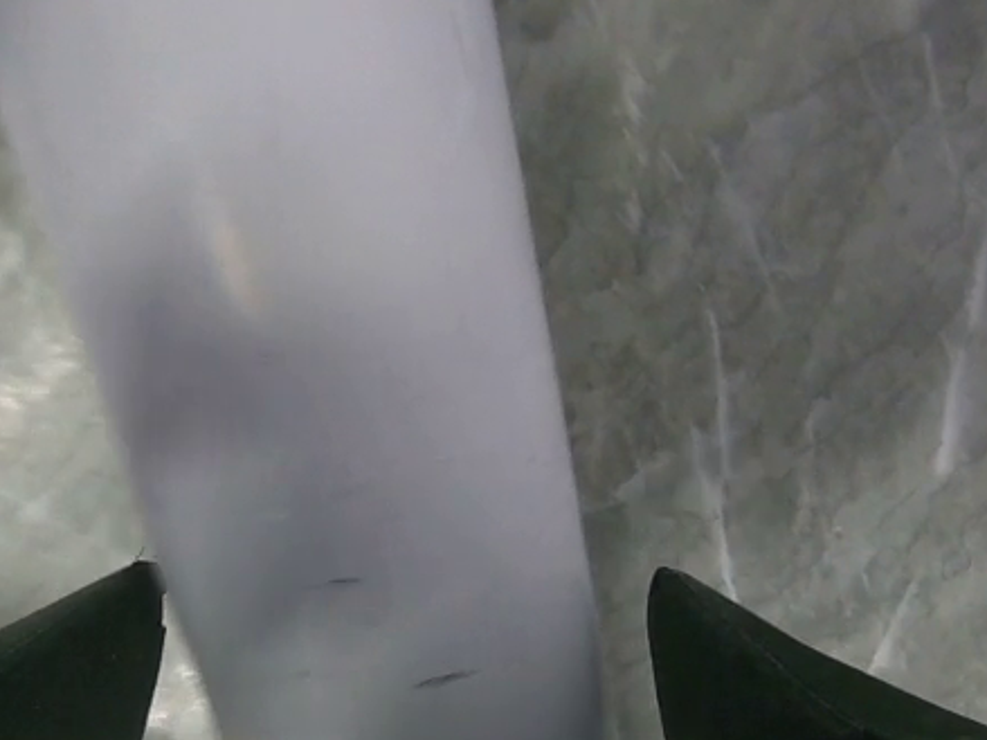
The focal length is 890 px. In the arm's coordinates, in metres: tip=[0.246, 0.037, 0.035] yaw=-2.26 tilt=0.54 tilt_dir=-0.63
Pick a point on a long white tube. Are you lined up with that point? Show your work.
Long white tube: pixel (261, 133)
Spot straight below the gripper: (403, 588)
Offset right in the picture ≈ -0.012 m
Offset up in the picture ≈ 0.072 m
Picture right, in the arm's axes = (cos(yaw), sin(yaw)) = (cos(-2.26), sin(-2.26)) = (-0.636, -0.772)
Picture up, in the arm's axes = (-sin(yaw), cos(yaw)) = (0.772, -0.636)
Move = offset right · picture right + offset up · picture up = -0.012 · (-0.636, -0.772) + 0.072 · (0.772, -0.636) = (0.063, -0.037) m
Goal = tip + move = (0.246, 0.037) + (0.063, -0.037) = (0.309, 0.000) m
Length of the move = √(0.063² + (-0.037)²) = 0.073 m
Lined up (within 0.02 m)? 0.073 ≥ 0.02, so no
